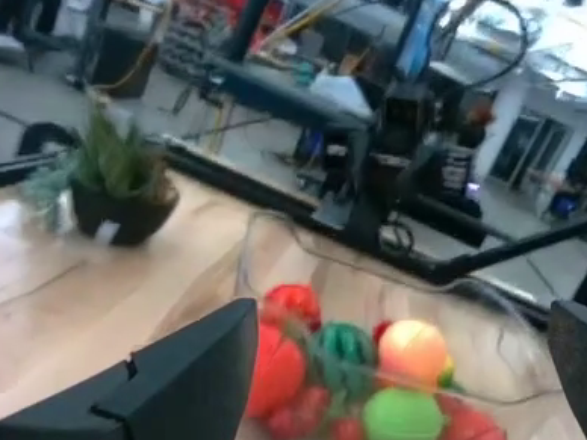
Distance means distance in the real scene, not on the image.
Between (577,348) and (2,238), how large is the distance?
0.382 m

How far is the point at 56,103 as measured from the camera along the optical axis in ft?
9.610

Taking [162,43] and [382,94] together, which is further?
[162,43]

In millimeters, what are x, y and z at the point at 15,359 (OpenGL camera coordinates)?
(-148, -75, -282)

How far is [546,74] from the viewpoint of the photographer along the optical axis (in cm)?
316.6

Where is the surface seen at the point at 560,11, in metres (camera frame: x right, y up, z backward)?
(1.762, 1.385, -3.048)

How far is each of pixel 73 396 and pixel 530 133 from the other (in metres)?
3.672

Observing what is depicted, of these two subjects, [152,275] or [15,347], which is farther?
[152,275]

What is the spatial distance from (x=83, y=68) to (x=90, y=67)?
0.136 meters

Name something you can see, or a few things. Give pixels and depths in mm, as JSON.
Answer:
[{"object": "tupperware", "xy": [388, 334], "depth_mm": 351}]

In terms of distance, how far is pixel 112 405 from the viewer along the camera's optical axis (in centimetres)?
6.3

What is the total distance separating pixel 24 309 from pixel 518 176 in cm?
353.6

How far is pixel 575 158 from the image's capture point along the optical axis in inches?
124.81

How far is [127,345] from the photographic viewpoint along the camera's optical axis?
31.6 cm

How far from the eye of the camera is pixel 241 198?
575 millimetres

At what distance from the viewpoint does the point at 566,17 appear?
3.044 m

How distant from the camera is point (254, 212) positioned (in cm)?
55.2
